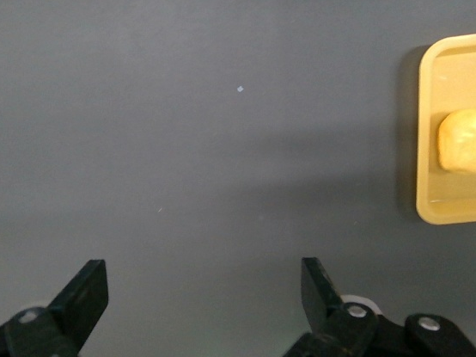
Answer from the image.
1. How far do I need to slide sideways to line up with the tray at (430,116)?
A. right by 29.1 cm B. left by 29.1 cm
A.
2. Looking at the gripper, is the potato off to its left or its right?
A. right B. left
A.
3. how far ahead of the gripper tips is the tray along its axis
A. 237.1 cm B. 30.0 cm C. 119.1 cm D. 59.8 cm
B.
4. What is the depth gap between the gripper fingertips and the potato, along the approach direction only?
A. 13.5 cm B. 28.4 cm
B.
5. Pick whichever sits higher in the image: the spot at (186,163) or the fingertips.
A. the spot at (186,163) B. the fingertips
A.
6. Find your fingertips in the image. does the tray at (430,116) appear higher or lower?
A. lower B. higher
B.
